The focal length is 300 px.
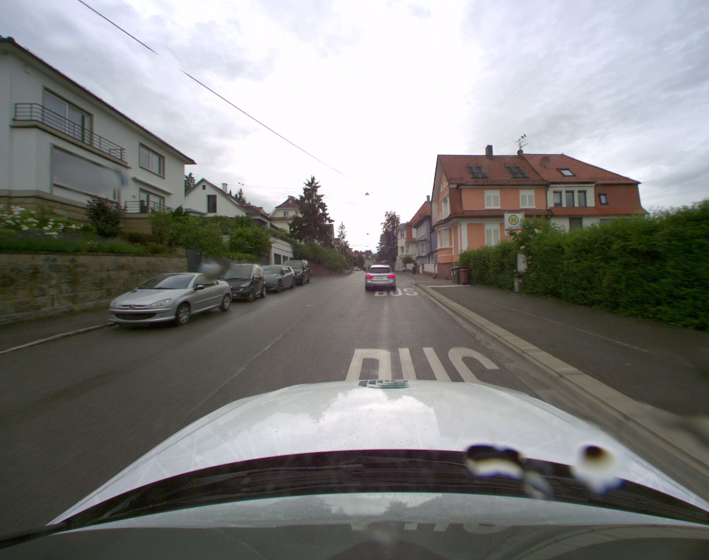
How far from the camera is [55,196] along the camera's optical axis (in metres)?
15.1

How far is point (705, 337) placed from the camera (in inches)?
182

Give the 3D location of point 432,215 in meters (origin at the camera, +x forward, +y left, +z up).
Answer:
(35.36, -9.39, 7.64)

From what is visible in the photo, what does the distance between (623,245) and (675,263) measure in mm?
1111

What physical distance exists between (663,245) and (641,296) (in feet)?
4.26

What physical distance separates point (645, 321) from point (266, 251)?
83.0 feet

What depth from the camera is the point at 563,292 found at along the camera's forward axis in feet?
29.7

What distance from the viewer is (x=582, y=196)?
2706 cm

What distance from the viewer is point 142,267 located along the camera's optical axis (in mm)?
13426

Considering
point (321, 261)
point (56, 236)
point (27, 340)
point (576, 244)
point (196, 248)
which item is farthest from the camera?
point (321, 261)

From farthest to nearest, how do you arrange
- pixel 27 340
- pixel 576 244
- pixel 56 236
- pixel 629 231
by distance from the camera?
1. pixel 56 236
2. pixel 576 244
3. pixel 27 340
4. pixel 629 231

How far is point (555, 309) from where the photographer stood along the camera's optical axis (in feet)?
26.0

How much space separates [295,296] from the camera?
14758 mm

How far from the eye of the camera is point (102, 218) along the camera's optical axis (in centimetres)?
1392

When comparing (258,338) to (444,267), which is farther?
(444,267)

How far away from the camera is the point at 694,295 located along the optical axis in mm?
5200

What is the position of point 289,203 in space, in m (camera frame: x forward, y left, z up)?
(67.85, 14.07, 16.75)

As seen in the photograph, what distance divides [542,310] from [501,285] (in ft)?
22.2

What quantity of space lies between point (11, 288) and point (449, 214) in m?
29.3

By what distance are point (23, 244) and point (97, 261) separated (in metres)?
2.21

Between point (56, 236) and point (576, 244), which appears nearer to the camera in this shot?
point (576, 244)

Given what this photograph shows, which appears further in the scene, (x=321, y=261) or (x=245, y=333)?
(x=321, y=261)

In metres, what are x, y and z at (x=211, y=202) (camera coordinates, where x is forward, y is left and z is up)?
(36.55, 16.47, 8.92)
